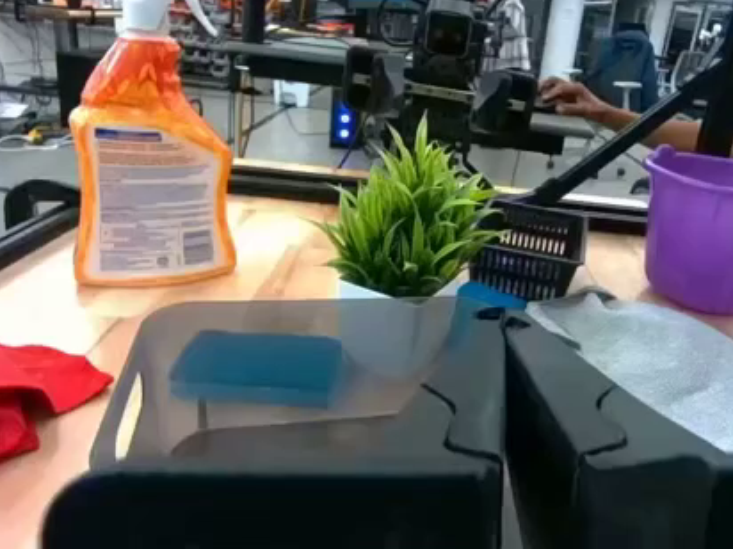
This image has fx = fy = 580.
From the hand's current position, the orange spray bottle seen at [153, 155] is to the left.
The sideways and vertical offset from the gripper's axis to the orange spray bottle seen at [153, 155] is 24 centimetres to the left and 4 centimetres down.
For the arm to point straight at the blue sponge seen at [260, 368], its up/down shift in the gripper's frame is 13 centimetres down.
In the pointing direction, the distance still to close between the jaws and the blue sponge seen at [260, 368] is 18 centimetres.
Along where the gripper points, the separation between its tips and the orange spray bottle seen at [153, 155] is 35 centimetres.
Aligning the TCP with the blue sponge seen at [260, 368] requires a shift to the left.
